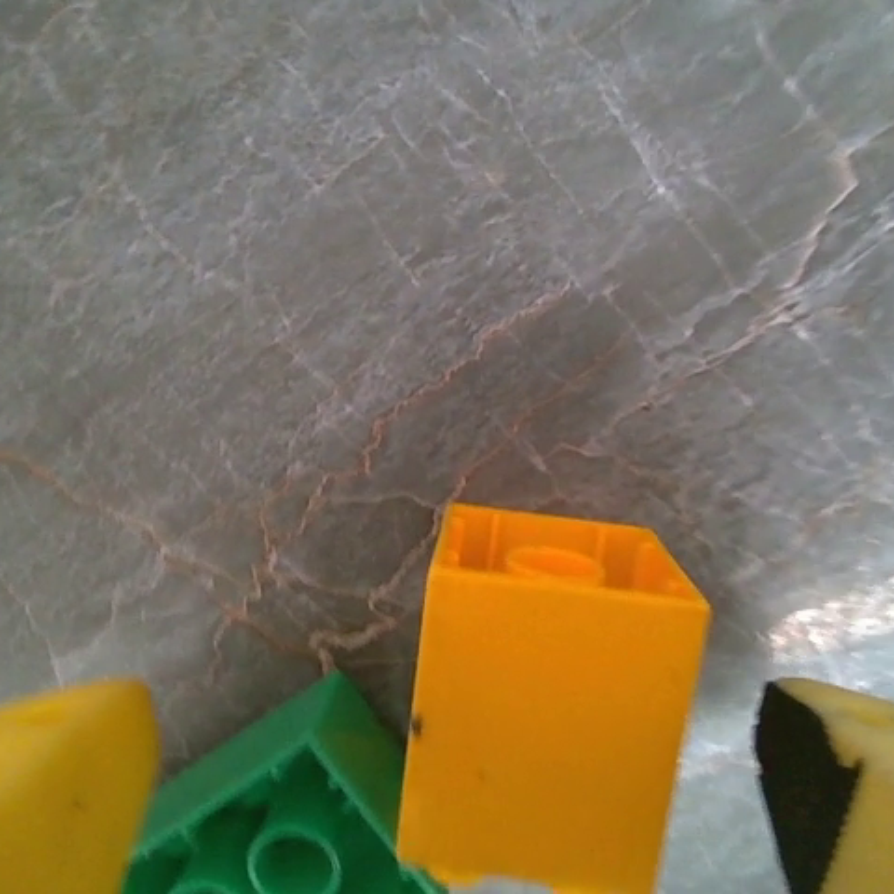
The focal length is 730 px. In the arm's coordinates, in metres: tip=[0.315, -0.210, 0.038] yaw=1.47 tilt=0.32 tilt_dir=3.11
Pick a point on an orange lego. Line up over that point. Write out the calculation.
Orange lego: pixel (563, 634)
Going straight down, the gripper lands at: (449, 720)
Gap right in the picture ≈ 0.014 m
Gap up in the picture ≈ 0.015 m
Picture right, in the arm's axes = (cos(yaw), sin(yaw)) = (cos(1.47), sin(1.47)) = (0.101, 0.995)
Picture up, in the arm's axes = (-sin(yaw), cos(yaw)) = (-0.995, 0.101)
Move = gap right · picture right + gap up · picture up = 0.014 · (0.101, 0.995) + 0.015 · (-0.995, 0.101) = (-0.014, 0.015) m
New position = tip + move = (0.315, -0.210) + (-0.014, 0.015) = (0.301, -0.195) m
Length of the move = √((-0.014)² + 0.015²) = 0.021 m
Already lined up (within 0.02 m)? 0.021 ≥ 0.02, so no
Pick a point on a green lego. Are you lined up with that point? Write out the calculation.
Green lego: pixel (289, 811)
Going straight down, the gripper lands at: (449, 720)
Gap right in the picture ≈ -0.022 m
Gap up in the picture ≈ -0.016 m
Picture right, in the arm's axes = (cos(yaw), sin(yaw)) = (cos(1.47), sin(1.47)) = (0.101, 0.995)
Picture up, in the arm's axes = (-sin(yaw), cos(yaw)) = (-0.995, 0.101)
Move = gap right · picture right + gap up · picture up = -0.022 · (0.101, 0.995) + (-0.016) · (-0.995, 0.101) = (0.014, -0.024) m
New position = tip + move = (0.315, -0.210) + (0.014, -0.024) = (0.329, -0.234) m
Length of the move = √(0.014² + (-0.024)²) = 0.028 m
Lined up (within 0.02 m)? 0.028 ≥ 0.02, so no
